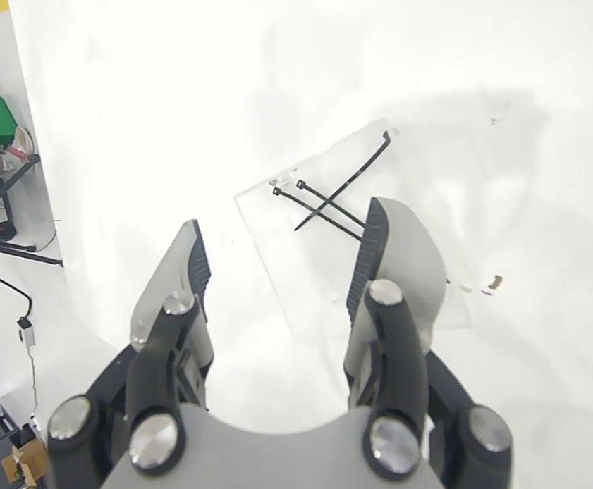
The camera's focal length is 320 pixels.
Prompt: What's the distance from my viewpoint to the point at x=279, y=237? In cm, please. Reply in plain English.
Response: In this image, the depth of the point at x=279, y=237 is roughly 21.6 cm.

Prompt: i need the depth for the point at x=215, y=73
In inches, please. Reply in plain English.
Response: The range from the camera to the point at x=215, y=73 is 7.9 in.

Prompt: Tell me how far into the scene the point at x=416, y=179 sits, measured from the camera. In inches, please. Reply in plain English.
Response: From where the picture was taken, the point at x=416, y=179 is about 6.3 in away.

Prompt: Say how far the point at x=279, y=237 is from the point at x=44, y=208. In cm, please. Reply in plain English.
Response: In the real scene, the point at x=279, y=237 and the point at x=44, y=208 are separated by 238.2 cm, point to point.

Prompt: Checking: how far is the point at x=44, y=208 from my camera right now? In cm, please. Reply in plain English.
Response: The point at x=44, y=208 lies at roughly 192.8 cm from the camera.

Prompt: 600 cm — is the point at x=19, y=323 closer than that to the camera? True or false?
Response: true

